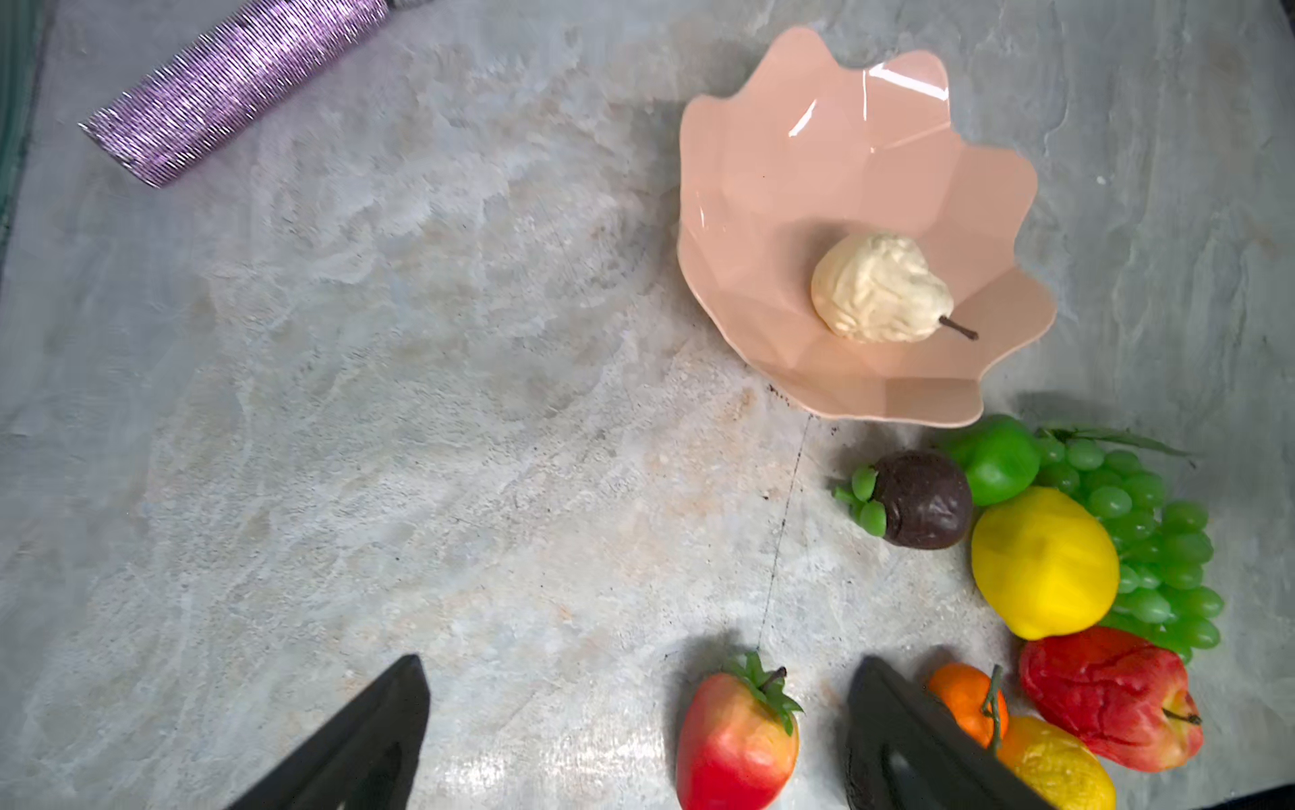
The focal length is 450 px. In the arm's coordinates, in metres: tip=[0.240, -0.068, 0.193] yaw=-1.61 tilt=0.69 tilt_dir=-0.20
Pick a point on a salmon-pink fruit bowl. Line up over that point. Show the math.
Salmon-pink fruit bowl: pixel (833, 153)
Spot straight below the gripper: (592, 577)
Offset right in the image ≈ 0.172 m
Offset up in the image ≈ 0.277 m
Image right, in the arm's axes = (cos(yaw), sin(yaw)) = (cos(-1.61), sin(-1.61)) = (-0.039, -0.999)
Image up, in the arm's axes = (-sin(yaw), cos(yaw)) = (0.999, -0.039)
Move = offset right × image right + offset up × image up = 0.172 × (-0.039, -0.999) + 0.277 × (0.999, -0.039) = (0.270, -0.183) m
New position = tip + move = (0.240, -0.068) + (0.270, -0.183) = (0.510, -0.251) m
Length of the move = √(0.270² + (-0.183)²) = 0.326 m
Already lined up (within 0.02 m)? 0.326 ≥ 0.02, so no
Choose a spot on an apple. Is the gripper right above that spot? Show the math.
Apple: pixel (1103, 684)
Spot straight below the gripper: (592, 577)
Offset right in the image ≈ 0.287 m
Offset up in the image ≈ -0.056 m
Image right, in the arm's axes = (cos(yaw), sin(yaw)) = (cos(-1.61), sin(-1.61)) = (-0.039, -0.999)
Image up, in the arm's axes = (-sin(yaw), cos(yaw)) = (0.999, -0.039)
Move = offset right × image right + offset up × image up = 0.287 × (-0.039, -0.999) + (-0.056) × (0.999, -0.039) = (-0.067, -0.285) m
New position = tip + move = (0.240, -0.068) + (-0.067, -0.285) = (0.173, -0.353) m
Length of the move = √((-0.067)² + (-0.285)²) = 0.293 m
Lined up (within 0.02 m)? 0.293 ≥ 0.02, so no
